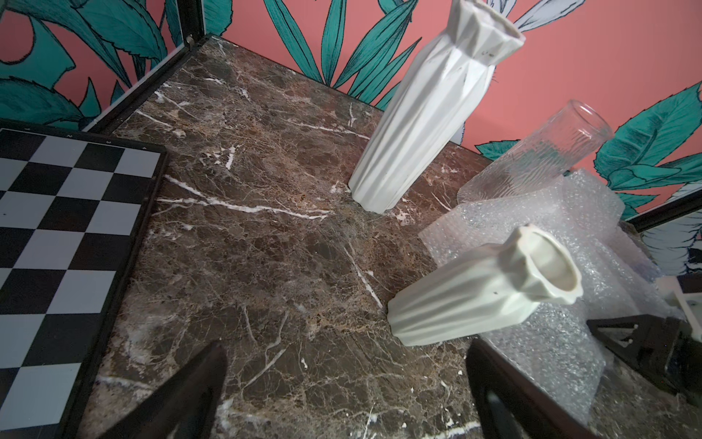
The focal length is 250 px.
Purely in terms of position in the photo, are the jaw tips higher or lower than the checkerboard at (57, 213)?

Lower

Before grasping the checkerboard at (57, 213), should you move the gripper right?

No

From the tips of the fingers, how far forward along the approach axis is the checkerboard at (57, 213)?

Approximately 0.13 m

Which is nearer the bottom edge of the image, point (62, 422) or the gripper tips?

Point (62, 422)

